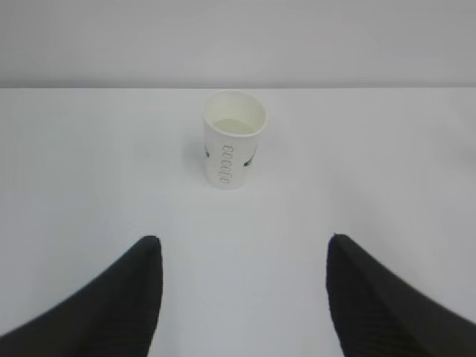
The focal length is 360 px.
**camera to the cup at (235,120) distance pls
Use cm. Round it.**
About 48cm

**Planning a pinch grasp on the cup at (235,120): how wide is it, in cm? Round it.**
About 7cm

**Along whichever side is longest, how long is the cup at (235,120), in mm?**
About 126mm

